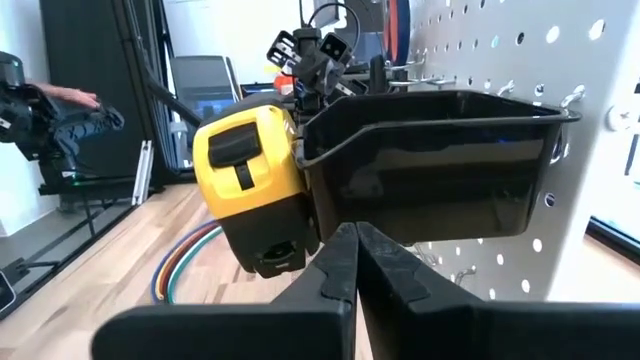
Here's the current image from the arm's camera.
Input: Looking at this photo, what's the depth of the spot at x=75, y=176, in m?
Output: The spot at x=75, y=176 sits about 0.766 m away.
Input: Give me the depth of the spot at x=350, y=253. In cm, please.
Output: 8.0 cm, roughly.
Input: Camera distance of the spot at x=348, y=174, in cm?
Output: Estimated at 13.4 cm.
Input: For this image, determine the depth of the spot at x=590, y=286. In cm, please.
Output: It's about 34.3 cm away.
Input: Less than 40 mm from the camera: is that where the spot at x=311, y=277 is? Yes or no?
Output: no
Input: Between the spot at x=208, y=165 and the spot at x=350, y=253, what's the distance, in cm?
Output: roughly 9.7 cm
